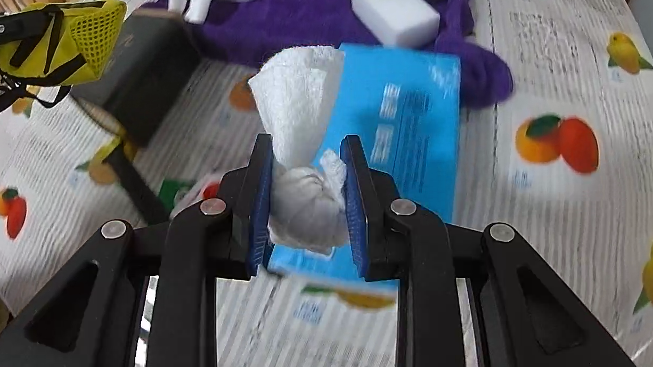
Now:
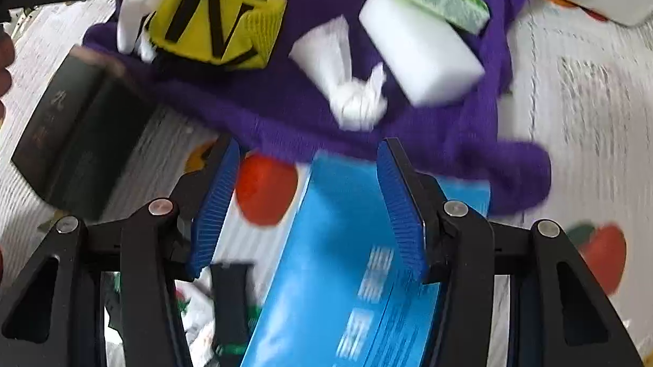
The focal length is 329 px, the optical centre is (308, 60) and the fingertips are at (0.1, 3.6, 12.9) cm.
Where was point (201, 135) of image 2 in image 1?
[240, 74]
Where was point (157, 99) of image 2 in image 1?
[204, 49]
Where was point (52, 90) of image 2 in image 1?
[122, 33]
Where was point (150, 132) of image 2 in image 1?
[197, 77]
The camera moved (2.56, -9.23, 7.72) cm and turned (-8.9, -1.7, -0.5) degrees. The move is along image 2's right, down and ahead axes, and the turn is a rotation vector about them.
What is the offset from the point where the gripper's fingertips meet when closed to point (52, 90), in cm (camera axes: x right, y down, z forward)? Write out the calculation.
Same point in image 1: (122, 33)
Lens distortion: too large to triangulate
Estimated depth ≈ 20.4 cm
Right of the camera ≈ -20.5 cm
Down from the camera ≈ 2.4 cm
From the fingertips = (right, down, depth) - fingertips = (-20.5, 2.4, 20.4) - (0.1, 3.6, 12.9) = (-20.6, -1.2, 7.5) cm
Between the fingers? no
